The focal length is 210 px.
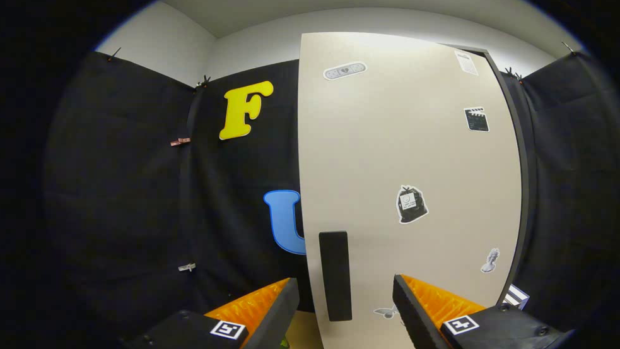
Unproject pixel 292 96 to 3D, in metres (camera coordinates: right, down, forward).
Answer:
(-0.084, -0.386, 0.842)

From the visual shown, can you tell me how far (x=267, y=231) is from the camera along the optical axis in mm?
791

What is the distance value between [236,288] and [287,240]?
0.42 meters

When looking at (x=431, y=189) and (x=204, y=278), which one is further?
(x=204, y=278)

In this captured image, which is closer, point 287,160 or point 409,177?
point 409,177

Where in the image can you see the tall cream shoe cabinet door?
[409, 165]

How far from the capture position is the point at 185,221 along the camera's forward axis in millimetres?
839

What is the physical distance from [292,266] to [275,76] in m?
0.96

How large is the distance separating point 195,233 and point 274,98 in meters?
0.80

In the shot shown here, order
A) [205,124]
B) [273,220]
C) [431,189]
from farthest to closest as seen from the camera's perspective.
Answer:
[205,124] → [273,220] → [431,189]

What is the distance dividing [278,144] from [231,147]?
227 mm

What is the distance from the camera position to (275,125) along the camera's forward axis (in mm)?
840

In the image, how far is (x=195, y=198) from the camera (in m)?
0.87

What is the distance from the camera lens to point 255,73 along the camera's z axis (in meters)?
0.91

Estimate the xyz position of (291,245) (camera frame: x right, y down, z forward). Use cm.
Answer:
(-8.0, 30.9, 74.7)

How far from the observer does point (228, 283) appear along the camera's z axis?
0.81 meters

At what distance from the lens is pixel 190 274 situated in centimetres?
78.0

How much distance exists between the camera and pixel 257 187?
2.703ft
